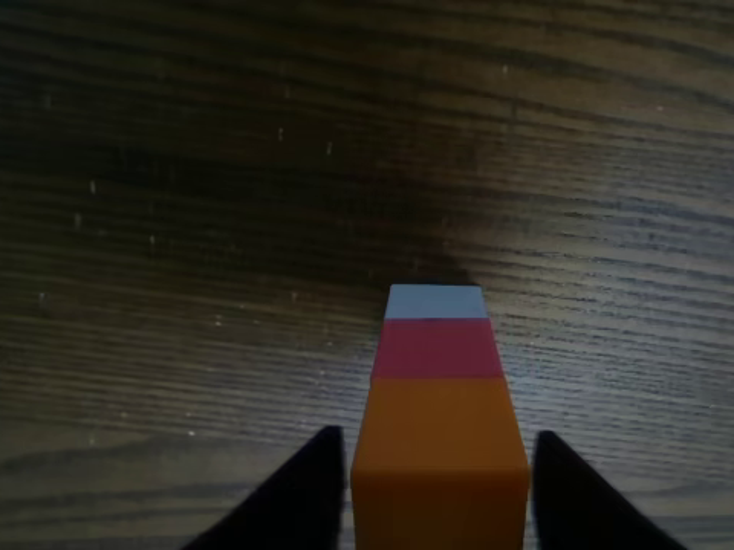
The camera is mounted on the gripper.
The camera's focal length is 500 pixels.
Laterally, the orange cube @ (439, 445) lies away from the gripper tips by 0.2 cm right.
In the plane normal to the approach direction, the tool must move to align with the red cube @ (438, 350) by 0.0 cm right and 1.5 cm up.
The distance from the fingertips to the white cube @ (438, 300) is 4.5 cm.
Moving straight along its axis, the tool tip reaches the level of the red cube @ (438, 350) after 1.5 cm.
